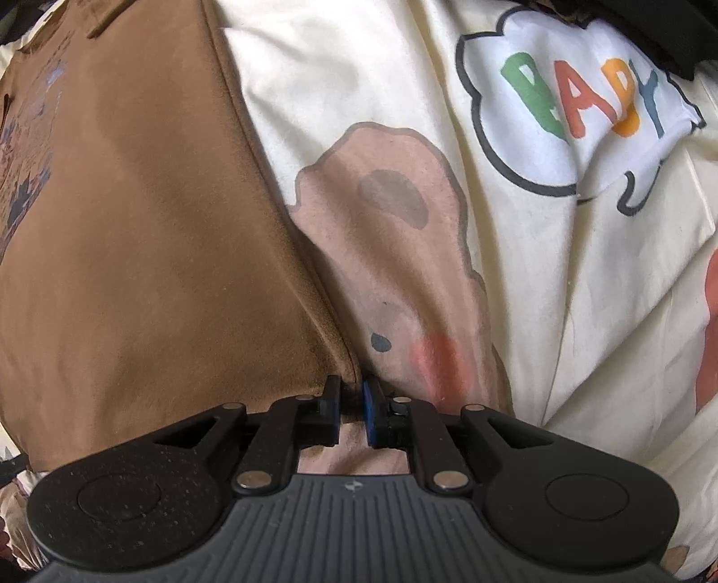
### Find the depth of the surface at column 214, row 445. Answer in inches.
2.6

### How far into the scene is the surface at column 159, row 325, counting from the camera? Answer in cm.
14.2

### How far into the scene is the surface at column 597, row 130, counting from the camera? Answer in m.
0.102

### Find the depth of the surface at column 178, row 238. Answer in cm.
13.9

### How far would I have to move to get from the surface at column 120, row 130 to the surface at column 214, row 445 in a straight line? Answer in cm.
18.1

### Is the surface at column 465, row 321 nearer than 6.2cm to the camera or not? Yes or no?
no

